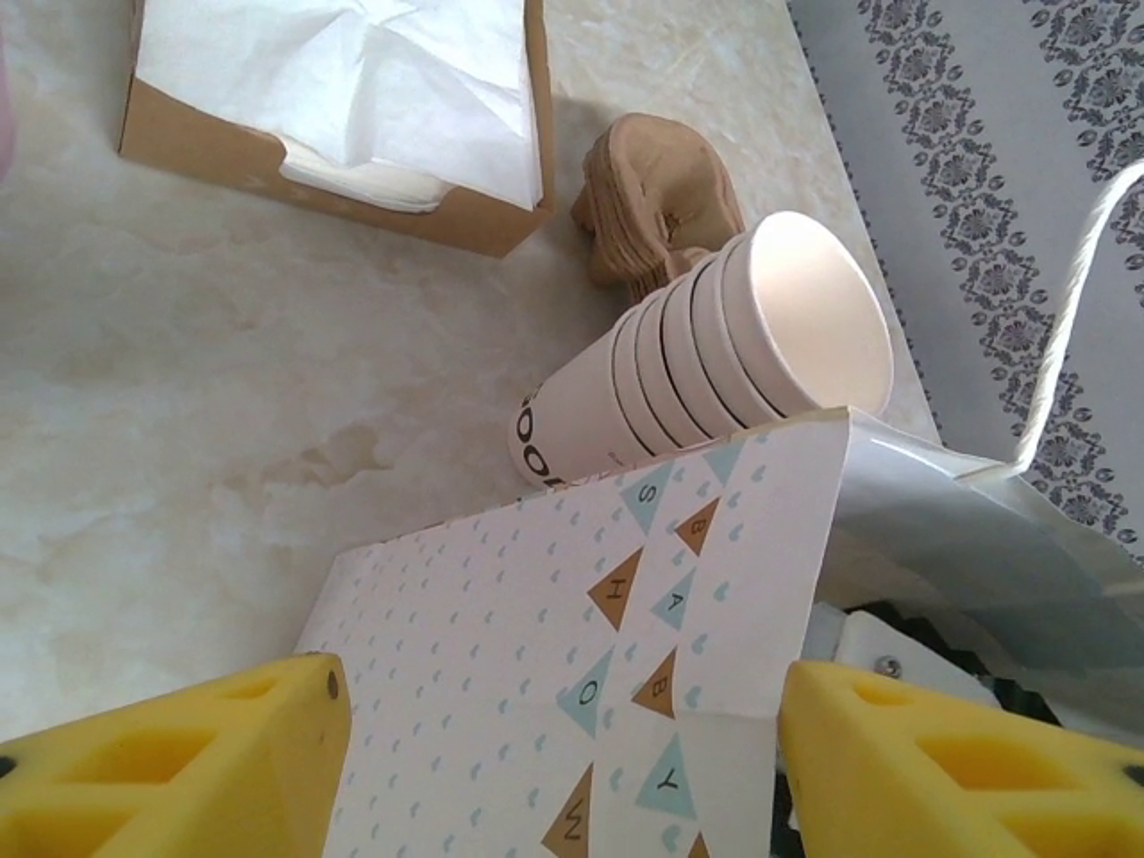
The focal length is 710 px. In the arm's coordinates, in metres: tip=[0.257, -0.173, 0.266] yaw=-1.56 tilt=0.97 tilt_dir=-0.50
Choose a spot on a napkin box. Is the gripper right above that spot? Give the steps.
Napkin box: pixel (168, 134)
Going straight down, the gripper lands at: (204, 687)
Gap right in the picture: about -0.059 m
Gap up in the picture: about 0.226 m
Picture right, in the arm's axes = (cos(yaw), sin(yaw)) = (cos(-1.56), sin(-1.56)) = (0.011, -1.000)
Picture up, in the arm's axes = (-sin(yaw), cos(yaw)) = (1.000, 0.011)
Move = gap right * picture right + gap up * picture up = -0.059 * (0.011, -1.000) + 0.226 * (1.000, 0.011) = (0.225, 0.061) m
Target = tip + move = (0.257, -0.173) + (0.225, 0.061) = (0.482, -0.112) m
Distance to move = sqrt(0.225^2 + 0.061^2) = 0.233 m
Lined up (within 0.02 m)? 0.233 >= 0.02, so no
